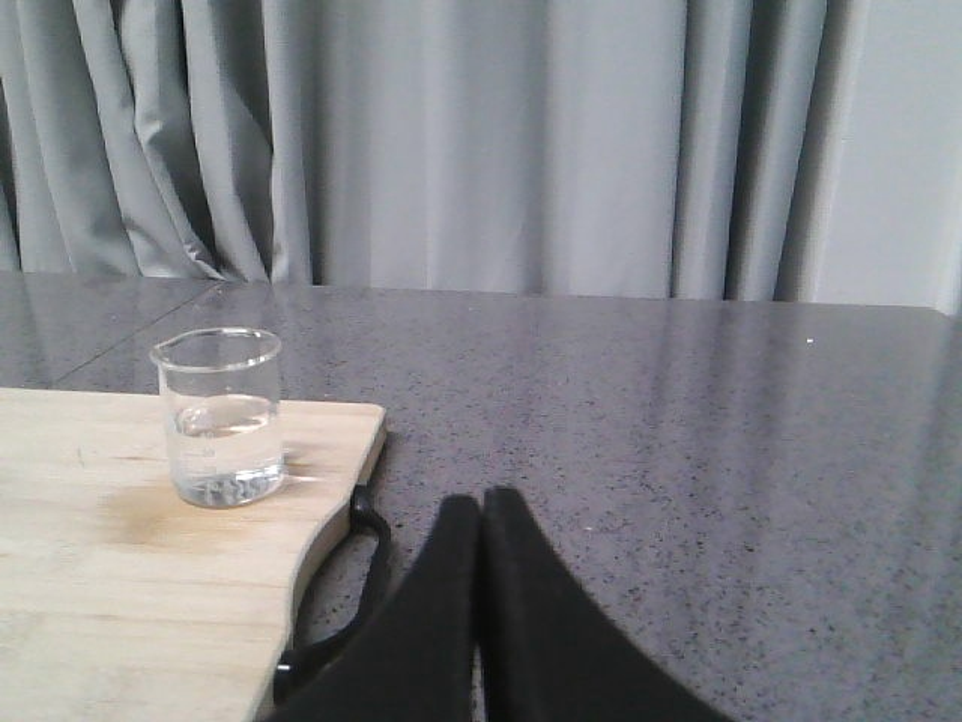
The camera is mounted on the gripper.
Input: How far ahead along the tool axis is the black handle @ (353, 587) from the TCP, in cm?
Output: Approximately 13.0 cm.
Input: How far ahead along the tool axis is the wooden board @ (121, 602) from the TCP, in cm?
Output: Approximately 9.7 cm.
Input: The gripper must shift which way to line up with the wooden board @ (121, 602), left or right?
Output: The wooden board @ (121, 602)? left.
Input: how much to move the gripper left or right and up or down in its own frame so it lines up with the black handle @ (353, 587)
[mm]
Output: The gripper should go 49 mm to the left and 112 mm down.
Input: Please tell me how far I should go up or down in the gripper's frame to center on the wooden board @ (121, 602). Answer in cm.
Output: The TCP, moving up or down in the gripper's own frame to center on the wooden board @ (121, 602), needs to go 9.0 cm down.
